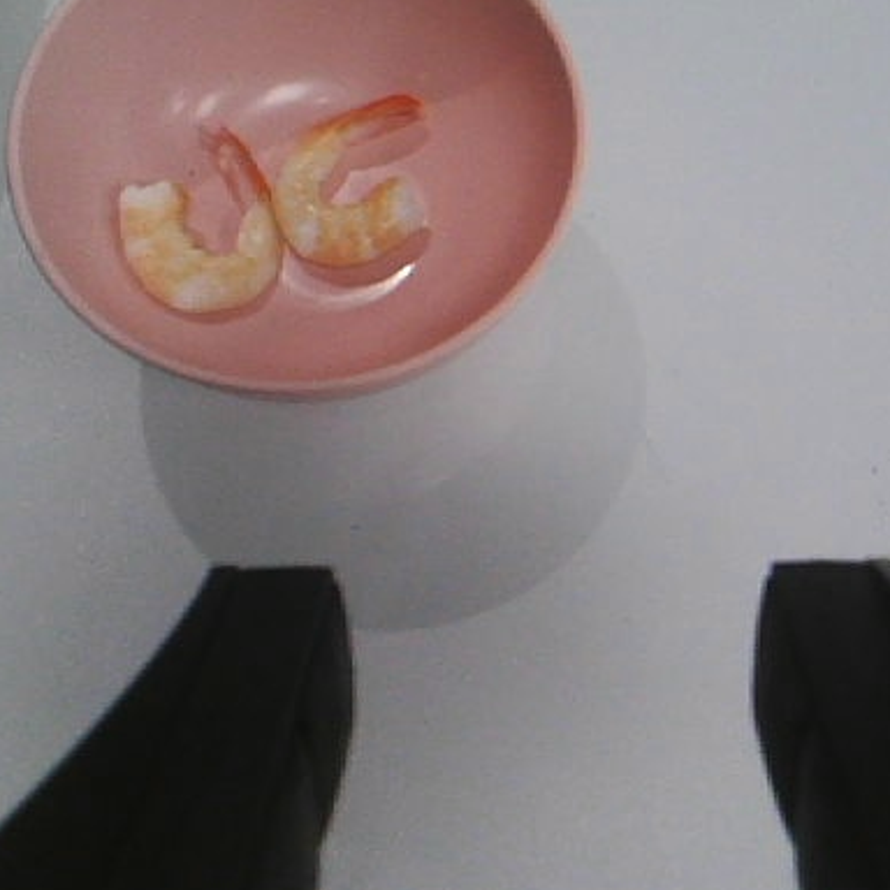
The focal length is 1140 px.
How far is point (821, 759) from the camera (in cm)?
9.2
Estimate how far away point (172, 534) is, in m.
0.298
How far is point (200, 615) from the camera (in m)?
0.103
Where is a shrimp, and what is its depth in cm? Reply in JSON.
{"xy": [198, 281], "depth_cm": 29.8}
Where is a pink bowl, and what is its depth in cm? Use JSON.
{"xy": [260, 15], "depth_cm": 30.9}
